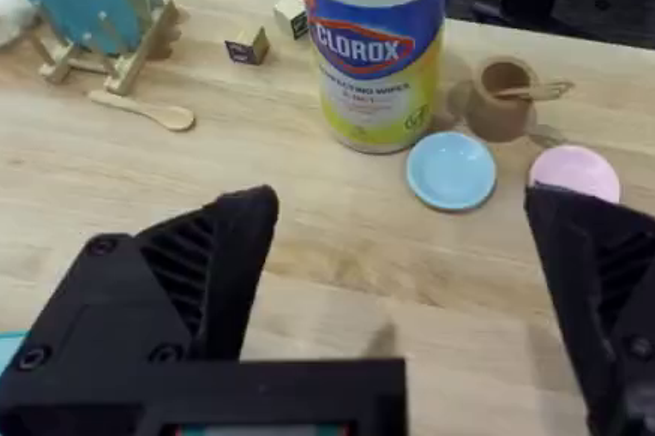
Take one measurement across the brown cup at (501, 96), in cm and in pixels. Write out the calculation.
Real size ≈ 7.9 cm
Opposite edges: (497, 142), (505, 57)
Apparent size = √((505 − 497)² + (142 − 57)²) = 85 px
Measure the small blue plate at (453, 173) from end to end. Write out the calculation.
Real size ≈ 7.8 cm
Opposite edges: (406, 171), (495, 171)
Apparent size = 495 − 406 = 89 px
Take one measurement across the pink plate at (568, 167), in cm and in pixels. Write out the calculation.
Real size ≈ 7.5 cm
Opposite edges: (535, 160), (619, 179)
Apparent size = √((619 − 535)² + (179 − 160)²) = 86 px
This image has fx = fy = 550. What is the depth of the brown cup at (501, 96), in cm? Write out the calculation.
Distance from the camera = focal length × real size ÷ apparent size = 550 × 7.9 ÷ 85 = 51.1 cm
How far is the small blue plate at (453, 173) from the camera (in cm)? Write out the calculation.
Distance from the camera = focal length × real size ÷ apparent size = 550 × 7.8 ÷ 89 = 48.2 cm
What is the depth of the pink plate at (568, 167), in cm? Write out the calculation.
Distance from the camera = focal length × real size ÷ apparent size = 550 × 7.5 ÷ 86 = 48.0 cm
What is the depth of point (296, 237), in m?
0.47
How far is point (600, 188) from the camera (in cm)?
48.7
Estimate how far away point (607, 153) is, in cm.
51.6
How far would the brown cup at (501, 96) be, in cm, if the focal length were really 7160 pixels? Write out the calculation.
Distance from the camera = focal length × real size ÷ apparent size = 7160 × 7.9 ÷ 85 = 665.5 cm
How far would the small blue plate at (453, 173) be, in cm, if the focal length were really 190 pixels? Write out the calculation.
Distance from the camera = focal length × real size ÷ apparent size = 190 × 7.8 ÷ 89 = 16.7 cm
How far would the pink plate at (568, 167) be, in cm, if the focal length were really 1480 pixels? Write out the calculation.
Distance from the camera = focal length × real size ÷ apparent size = 1480 × 7.5 ÷ 86 = 129.1 cm
